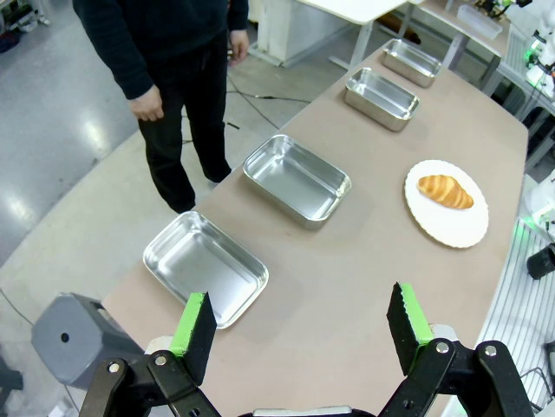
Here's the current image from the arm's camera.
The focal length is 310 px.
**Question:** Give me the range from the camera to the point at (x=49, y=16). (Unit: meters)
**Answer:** In camera coordinates, the point at (x=49, y=16) has a depth of 2.65 m.

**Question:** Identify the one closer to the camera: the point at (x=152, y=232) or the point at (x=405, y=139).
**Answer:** Measured from the camera, the closer of the point at (x=152, y=232) and the point at (x=405, y=139) is the point at (x=405, y=139).

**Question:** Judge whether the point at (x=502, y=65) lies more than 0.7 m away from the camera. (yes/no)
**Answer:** yes

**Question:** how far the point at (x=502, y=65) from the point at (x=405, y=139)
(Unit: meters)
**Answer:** The distance from the point at (x=502, y=65) to the point at (x=405, y=139) is 1.21 m.

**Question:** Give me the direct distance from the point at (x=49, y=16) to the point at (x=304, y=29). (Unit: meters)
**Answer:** A string stretched from the point at (x=49, y=16) to the point at (x=304, y=29) would measure 3.34 m.

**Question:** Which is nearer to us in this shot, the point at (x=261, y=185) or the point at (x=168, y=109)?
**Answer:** In this photo, of the point at (x=261, y=185) and the point at (x=168, y=109), the one closer to the camera is the point at (x=261, y=185).

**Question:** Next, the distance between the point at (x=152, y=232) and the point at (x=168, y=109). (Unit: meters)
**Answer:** The Euclidean distance from the point at (x=152, y=232) to the point at (x=168, y=109) measures 0.80 m.

